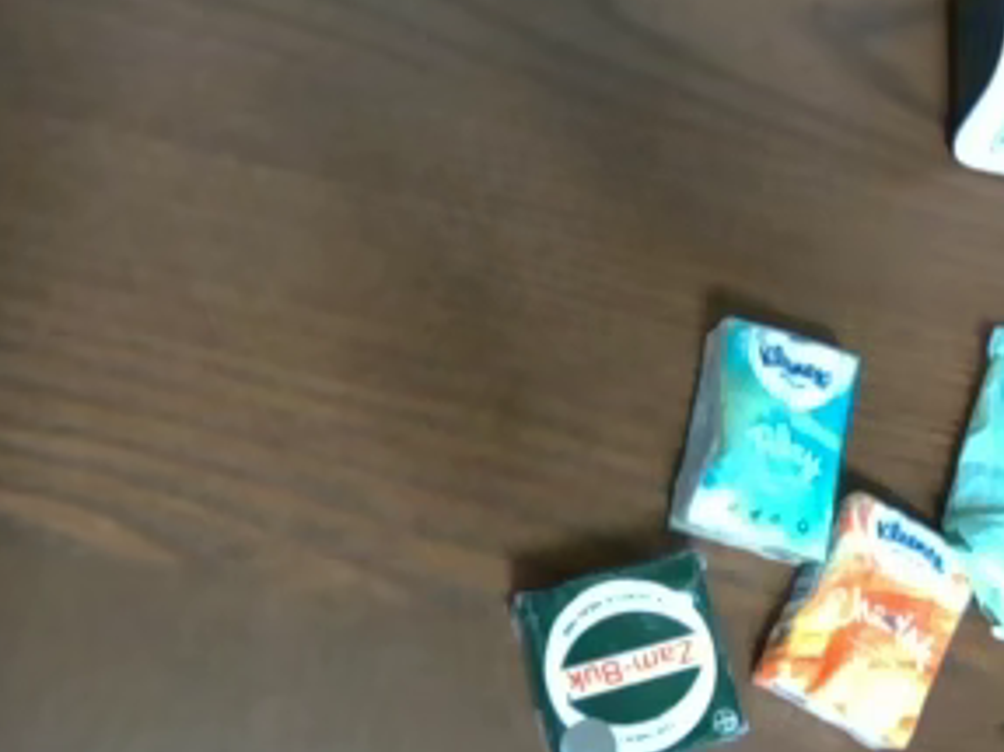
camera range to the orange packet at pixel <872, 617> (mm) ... 375
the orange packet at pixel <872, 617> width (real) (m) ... 0.05
